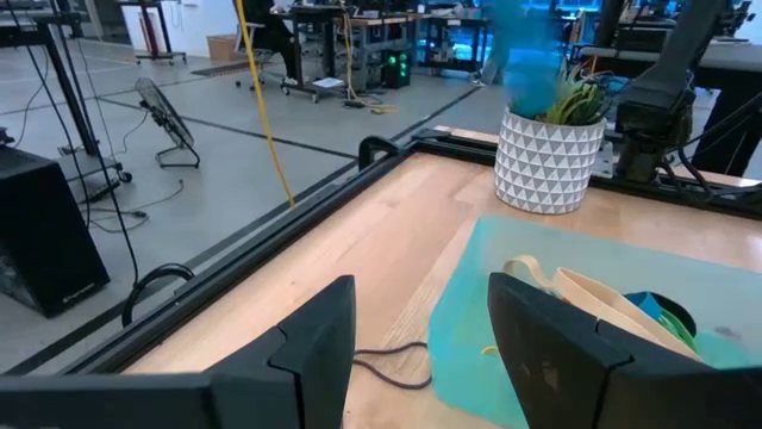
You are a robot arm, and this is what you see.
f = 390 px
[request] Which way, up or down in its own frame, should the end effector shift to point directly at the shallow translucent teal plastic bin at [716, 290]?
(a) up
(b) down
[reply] b
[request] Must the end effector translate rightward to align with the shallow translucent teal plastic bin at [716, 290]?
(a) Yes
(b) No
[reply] a
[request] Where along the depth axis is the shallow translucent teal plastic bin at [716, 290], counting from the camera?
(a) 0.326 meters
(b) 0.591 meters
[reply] a
